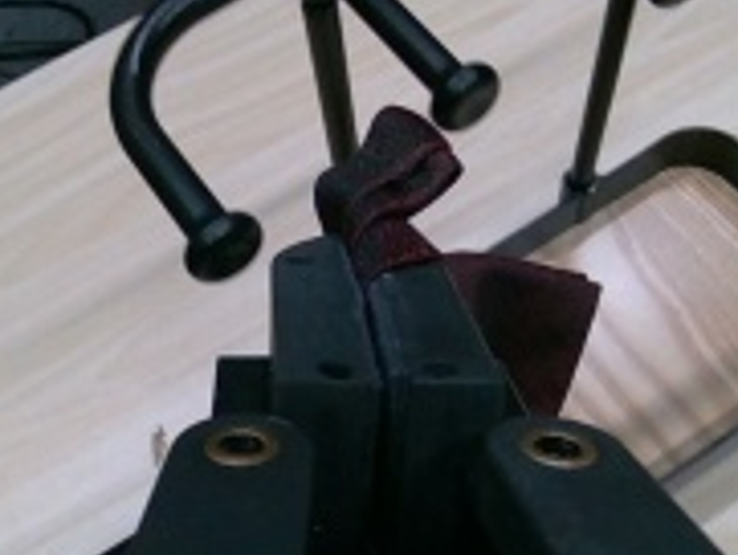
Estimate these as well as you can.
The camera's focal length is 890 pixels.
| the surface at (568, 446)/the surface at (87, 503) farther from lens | the surface at (87, 503) |
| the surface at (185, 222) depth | 13.9 cm |
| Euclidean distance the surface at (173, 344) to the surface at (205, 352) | 1.5 cm |
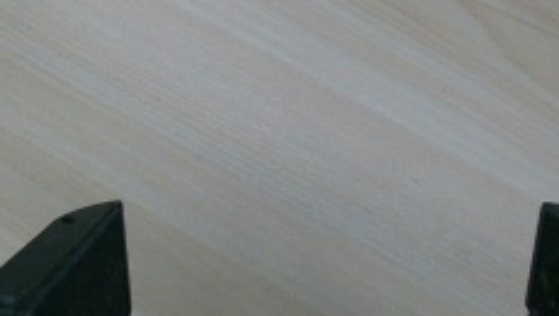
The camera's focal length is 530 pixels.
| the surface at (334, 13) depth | 23.0 cm |
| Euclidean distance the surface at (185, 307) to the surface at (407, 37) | 14.3 cm |
